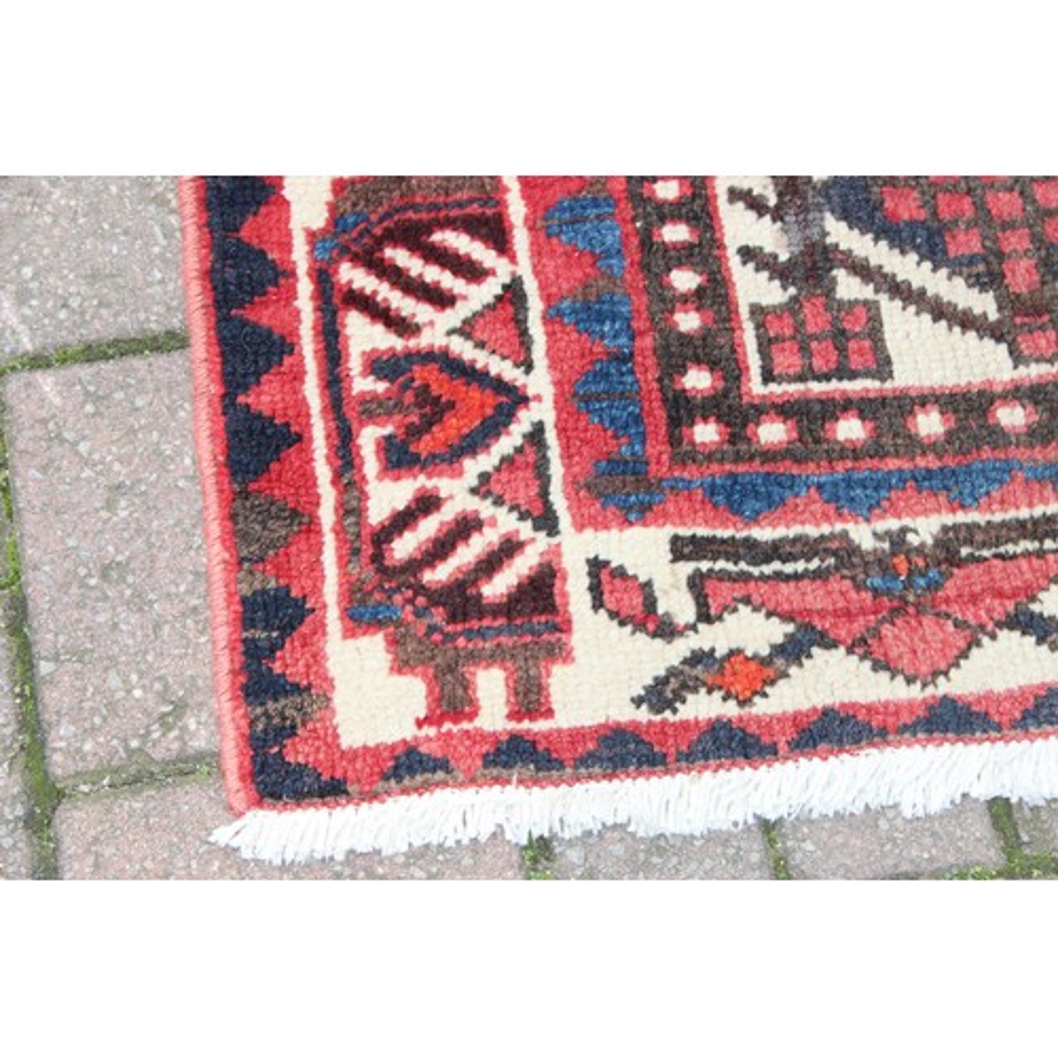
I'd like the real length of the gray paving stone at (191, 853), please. ~0.200m
